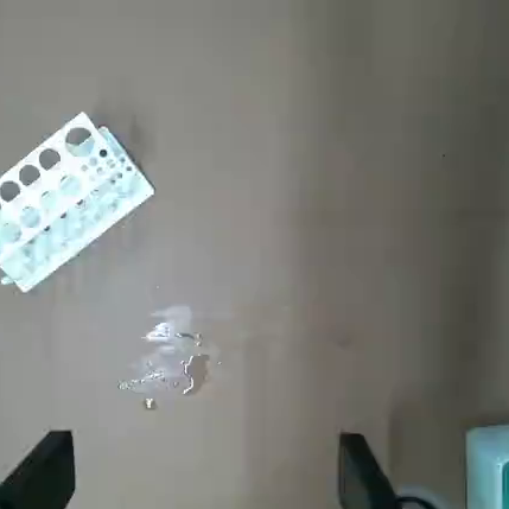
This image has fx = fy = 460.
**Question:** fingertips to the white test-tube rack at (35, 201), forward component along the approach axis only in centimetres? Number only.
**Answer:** 34.8

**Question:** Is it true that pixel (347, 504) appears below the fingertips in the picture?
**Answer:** yes

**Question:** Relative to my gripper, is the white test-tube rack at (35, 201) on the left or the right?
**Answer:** left

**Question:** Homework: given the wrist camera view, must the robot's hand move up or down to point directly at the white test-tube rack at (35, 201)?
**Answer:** up

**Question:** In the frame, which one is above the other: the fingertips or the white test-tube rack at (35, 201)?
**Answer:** the white test-tube rack at (35, 201)

